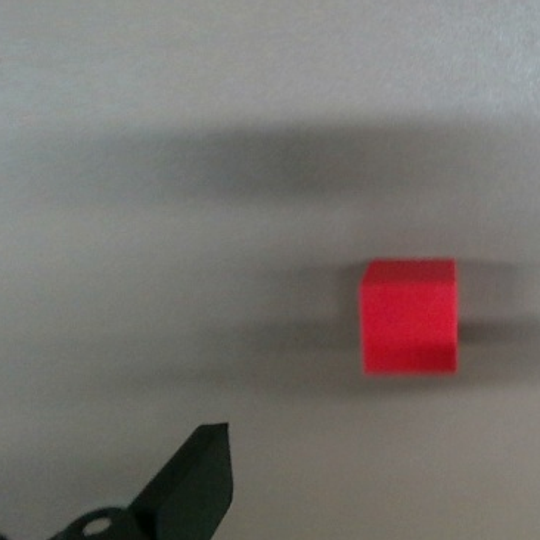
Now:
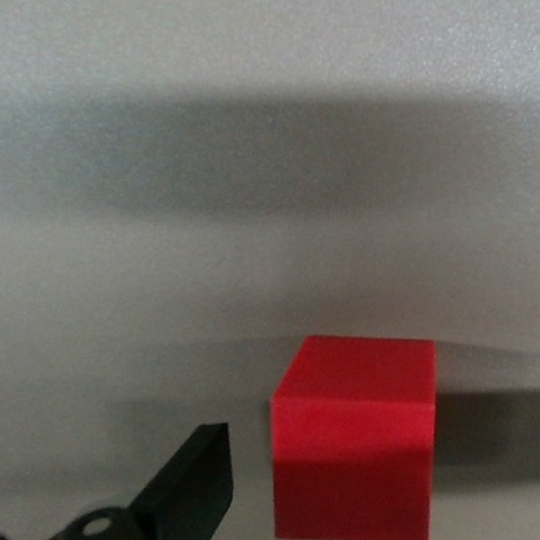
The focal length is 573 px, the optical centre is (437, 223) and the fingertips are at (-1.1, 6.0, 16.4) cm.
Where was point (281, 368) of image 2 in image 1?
[354, 286]
